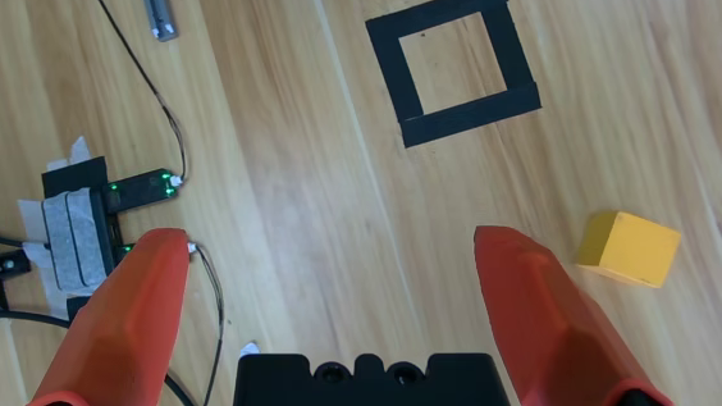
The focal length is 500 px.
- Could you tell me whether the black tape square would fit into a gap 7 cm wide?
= Nope
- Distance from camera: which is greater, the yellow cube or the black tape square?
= black tape square
